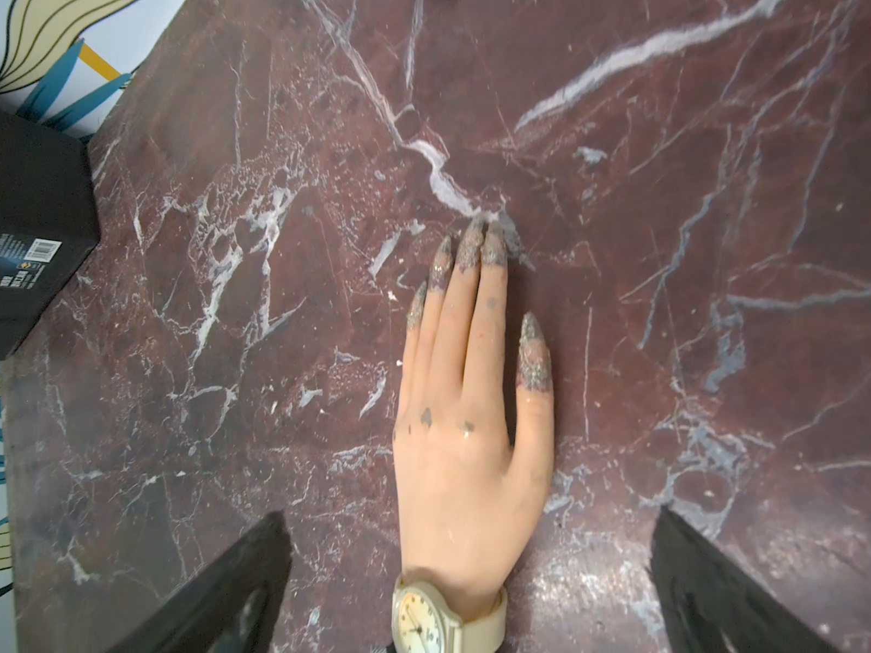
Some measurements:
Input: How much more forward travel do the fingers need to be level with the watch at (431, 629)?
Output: The watch at (431, 629) is 2.2 cm ahead.
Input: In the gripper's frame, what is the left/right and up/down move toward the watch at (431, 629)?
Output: It's 1.6 cm to the left and 9.1 cm down.
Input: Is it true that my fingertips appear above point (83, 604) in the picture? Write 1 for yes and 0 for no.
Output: 1.
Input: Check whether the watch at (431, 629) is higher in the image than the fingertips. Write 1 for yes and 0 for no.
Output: 0.
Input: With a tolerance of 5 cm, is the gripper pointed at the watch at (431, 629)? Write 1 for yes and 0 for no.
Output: 0
